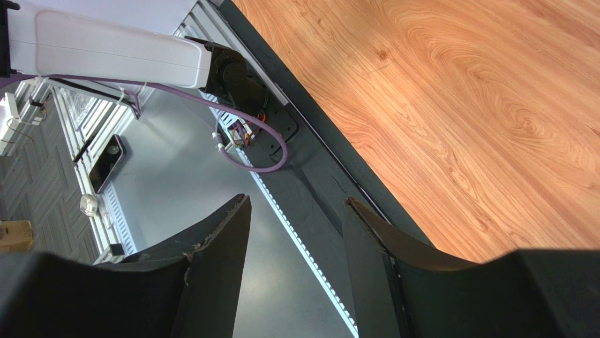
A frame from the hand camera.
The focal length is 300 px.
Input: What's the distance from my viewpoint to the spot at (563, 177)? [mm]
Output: 314 mm
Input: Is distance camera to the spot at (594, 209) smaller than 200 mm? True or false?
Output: false
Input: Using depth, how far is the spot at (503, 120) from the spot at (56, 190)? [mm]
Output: 3216 mm
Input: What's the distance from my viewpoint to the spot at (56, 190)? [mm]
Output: 2575 mm
